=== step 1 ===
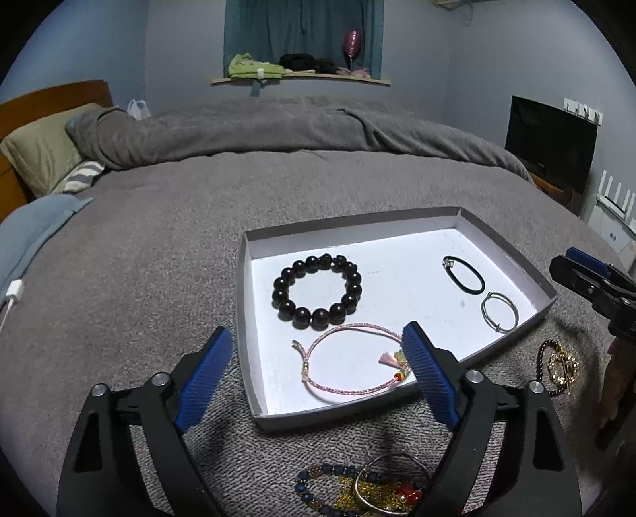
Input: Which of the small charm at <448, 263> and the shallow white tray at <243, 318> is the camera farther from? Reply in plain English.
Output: Looks like the small charm.
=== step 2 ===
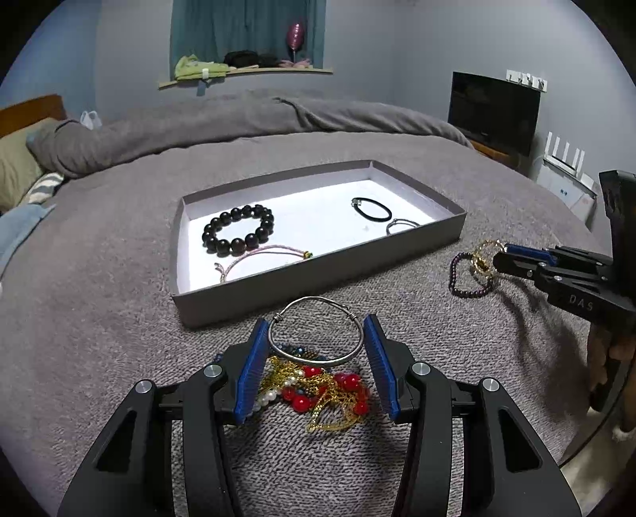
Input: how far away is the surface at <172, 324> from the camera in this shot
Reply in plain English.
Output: That's 15.8 cm.
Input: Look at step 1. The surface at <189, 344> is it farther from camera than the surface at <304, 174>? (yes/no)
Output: No
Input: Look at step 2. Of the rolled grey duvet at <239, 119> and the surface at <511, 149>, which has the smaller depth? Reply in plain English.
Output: The rolled grey duvet at <239, 119>, it seems.
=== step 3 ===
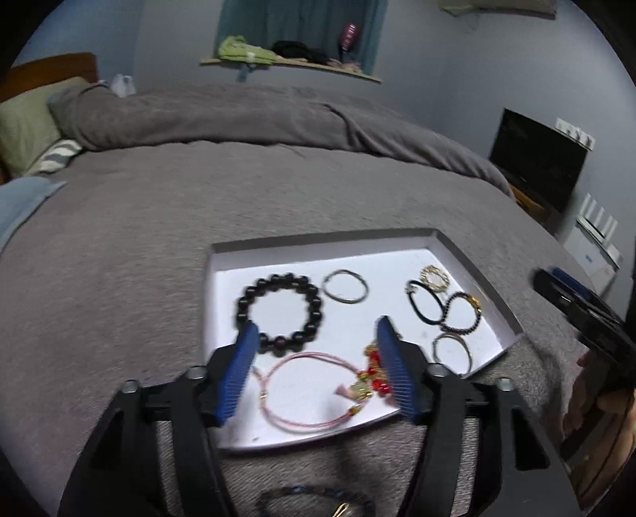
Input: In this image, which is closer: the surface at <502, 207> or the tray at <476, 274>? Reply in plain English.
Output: Going with the tray at <476, 274>.
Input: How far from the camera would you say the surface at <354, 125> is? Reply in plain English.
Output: 62.3 cm.
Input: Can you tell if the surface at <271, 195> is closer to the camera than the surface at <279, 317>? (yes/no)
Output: No
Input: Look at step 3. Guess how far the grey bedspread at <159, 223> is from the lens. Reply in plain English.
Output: Approximately 28.9 cm.
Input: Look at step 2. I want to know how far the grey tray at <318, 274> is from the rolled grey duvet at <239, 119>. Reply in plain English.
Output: Straight line: 69.9 cm.
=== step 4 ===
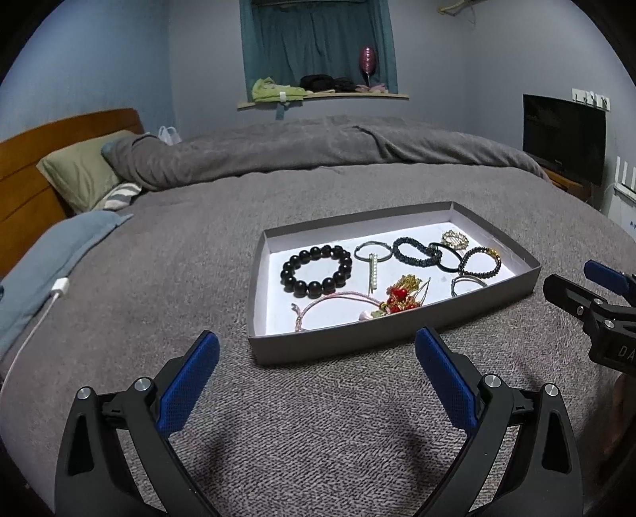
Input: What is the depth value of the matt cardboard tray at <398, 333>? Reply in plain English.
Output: I'd estimate 17.2 cm.
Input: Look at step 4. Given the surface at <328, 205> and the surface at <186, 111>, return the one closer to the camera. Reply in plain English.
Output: It looks like the surface at <328, 205> is nearer.
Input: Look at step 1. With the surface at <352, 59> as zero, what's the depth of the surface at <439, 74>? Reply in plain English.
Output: I'd say -27.8 cm.
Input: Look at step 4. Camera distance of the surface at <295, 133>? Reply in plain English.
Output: It's about 84.3 cm away.
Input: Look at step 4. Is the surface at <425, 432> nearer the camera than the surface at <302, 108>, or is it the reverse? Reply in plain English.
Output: It looks like the surface at <425, 432> is nearer.
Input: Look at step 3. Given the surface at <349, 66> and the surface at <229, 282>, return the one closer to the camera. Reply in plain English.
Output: The closer one is the surface at <229, 282>.
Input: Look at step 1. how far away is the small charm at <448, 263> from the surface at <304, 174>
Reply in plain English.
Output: About 33.8 cm.
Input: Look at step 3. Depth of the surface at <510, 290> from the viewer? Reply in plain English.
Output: About 28.5 cm from the camera.
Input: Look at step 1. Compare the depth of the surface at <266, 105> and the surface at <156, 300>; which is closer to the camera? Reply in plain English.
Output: The closer one is the surface at <156, 300>.
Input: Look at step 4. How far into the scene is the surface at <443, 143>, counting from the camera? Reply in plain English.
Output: Estimated at 69.1 cm.
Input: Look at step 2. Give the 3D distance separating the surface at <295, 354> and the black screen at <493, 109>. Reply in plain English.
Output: It comes to 174.6 cm.
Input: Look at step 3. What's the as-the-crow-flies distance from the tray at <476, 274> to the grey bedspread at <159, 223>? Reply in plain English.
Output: About 42.2 cm, straight-line.
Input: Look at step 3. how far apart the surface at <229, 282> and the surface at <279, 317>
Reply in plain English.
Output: They're about 6.5 cm apart.
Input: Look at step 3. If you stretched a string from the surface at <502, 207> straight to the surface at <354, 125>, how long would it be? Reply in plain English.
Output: ~51.1 cm
